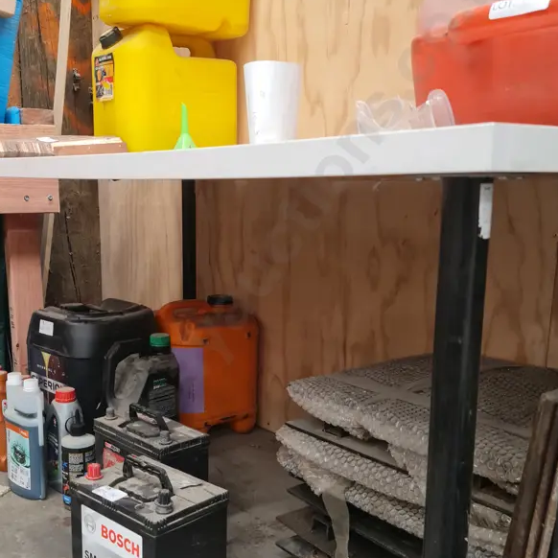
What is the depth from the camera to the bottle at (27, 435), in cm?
163.3
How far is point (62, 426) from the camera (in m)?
1.642
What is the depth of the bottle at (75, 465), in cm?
155.8
